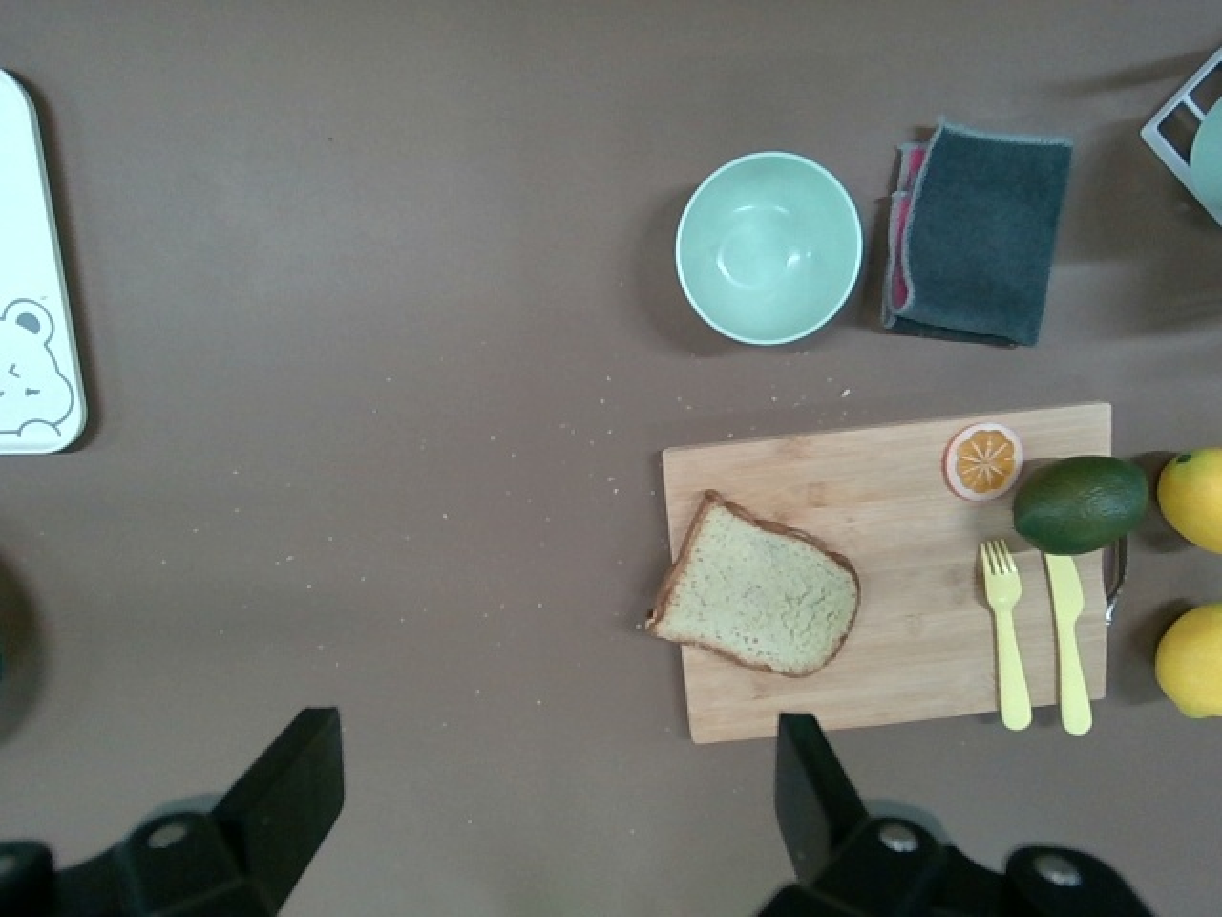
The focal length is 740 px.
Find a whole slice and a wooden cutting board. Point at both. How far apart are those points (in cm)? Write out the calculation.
Whole slice: pixel (757, 593), depth ≈ 54.3 cm
Wooden cutting board: pixel (867, 488), depth ≈ 54.6 cm
Difference in the image plane ≈ 11.3 cm
Depth difference = 54.6 − 54.3 = 0.3 cm
Total distance = √(difference in the image plane² + depth difference²) = √(11.3² + 0.3²) = 11.3 cm
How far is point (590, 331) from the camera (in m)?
0.538
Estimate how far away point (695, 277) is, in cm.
50.0
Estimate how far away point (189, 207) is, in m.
0.521
